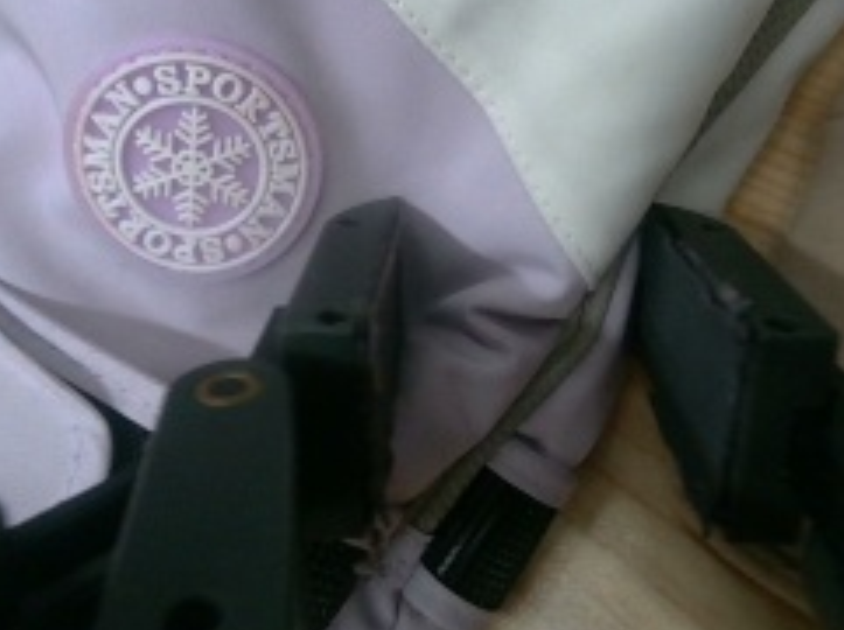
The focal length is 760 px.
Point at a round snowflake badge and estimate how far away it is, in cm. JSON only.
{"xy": [194, 159], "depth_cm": 9.7}
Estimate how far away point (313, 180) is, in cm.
9.8
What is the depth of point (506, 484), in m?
0.09
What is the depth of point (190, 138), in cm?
9.7
